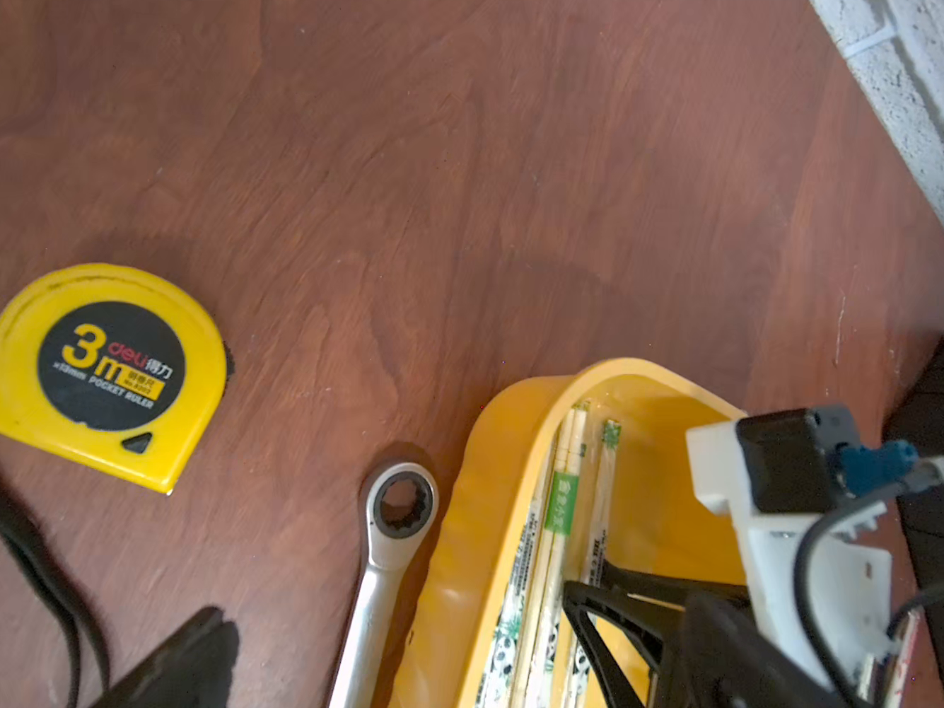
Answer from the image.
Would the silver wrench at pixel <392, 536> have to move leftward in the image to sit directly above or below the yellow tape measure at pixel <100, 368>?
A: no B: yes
B
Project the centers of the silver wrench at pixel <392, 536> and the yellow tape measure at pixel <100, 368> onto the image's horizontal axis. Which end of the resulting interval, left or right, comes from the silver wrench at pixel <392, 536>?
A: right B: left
A
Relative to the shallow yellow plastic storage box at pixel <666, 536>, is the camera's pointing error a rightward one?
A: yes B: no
B
